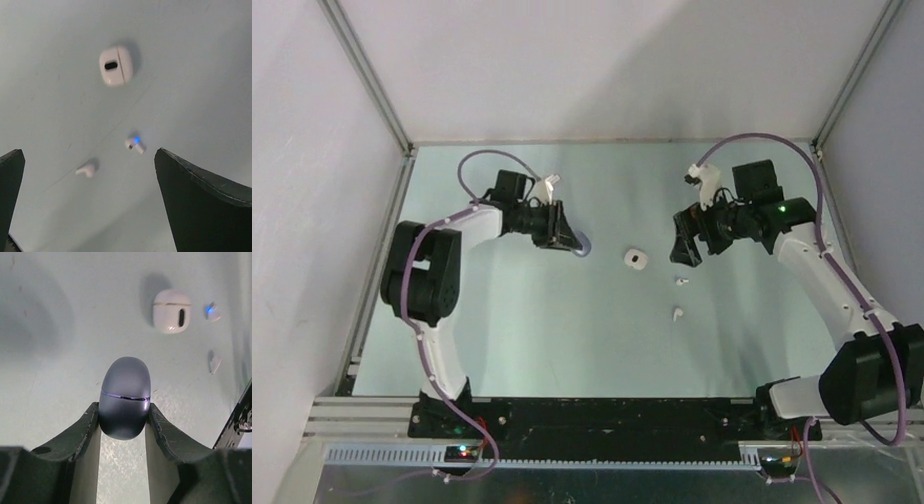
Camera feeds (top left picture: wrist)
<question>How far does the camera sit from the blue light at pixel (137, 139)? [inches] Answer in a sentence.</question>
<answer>The blue light at pixel (137, 139) lies at roughly 13 in from the camera.</answer>
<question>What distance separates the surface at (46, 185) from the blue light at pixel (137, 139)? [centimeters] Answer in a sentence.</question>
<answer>The 3D distance between the surface at (46, 185) and the blue light at pixel (137, 139) comes to 16 cm.</answer>
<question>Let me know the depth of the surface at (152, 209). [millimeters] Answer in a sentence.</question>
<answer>From the viewpoint of this photo, the surface at (152, 209) is 343 mm away.</answer>
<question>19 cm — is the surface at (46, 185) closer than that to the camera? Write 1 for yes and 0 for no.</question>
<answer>0</answer>
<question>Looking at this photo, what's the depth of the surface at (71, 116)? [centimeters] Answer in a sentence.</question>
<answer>Along the camera's viewing axis, the surface at (71, 116) is 34 cm out.</answer>
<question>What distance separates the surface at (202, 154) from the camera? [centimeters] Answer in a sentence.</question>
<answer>From the lens, the surface at (202, 154) is about 34 cm away.</answer>
